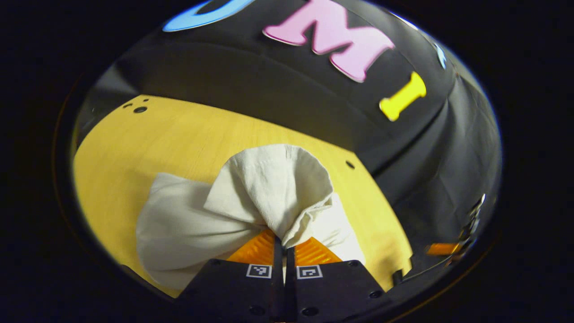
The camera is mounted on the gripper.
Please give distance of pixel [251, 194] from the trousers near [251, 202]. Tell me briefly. Looks like 1.1 centimeters.
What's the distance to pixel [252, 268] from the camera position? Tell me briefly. 6.0 centimeters or so.
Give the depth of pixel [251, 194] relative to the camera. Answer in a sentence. It's roughly 11.9 centimeters from the lens.
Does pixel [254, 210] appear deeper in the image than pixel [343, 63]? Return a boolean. False
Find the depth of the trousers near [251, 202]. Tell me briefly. Estimated at 12.4 centimeters.
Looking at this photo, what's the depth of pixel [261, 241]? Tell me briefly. Roughly 10.4 centimeters.
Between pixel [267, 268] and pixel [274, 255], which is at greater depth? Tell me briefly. Looks like pixel [274, 255].
